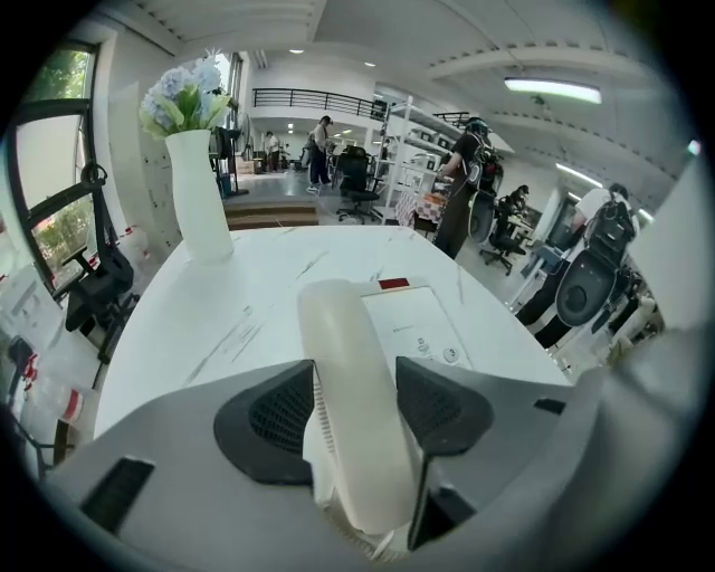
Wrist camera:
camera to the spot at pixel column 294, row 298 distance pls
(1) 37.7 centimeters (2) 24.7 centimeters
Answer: 2
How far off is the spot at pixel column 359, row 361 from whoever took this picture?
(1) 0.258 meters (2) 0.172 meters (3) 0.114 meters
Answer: 3
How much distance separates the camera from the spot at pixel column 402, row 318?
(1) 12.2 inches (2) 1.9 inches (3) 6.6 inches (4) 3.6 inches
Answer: 3
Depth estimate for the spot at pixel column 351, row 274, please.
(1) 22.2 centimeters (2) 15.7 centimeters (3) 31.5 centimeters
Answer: 3
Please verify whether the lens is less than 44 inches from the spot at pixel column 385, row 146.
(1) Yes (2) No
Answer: 2
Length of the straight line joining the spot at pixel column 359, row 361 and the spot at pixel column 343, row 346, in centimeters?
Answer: 1.5 centimeters.
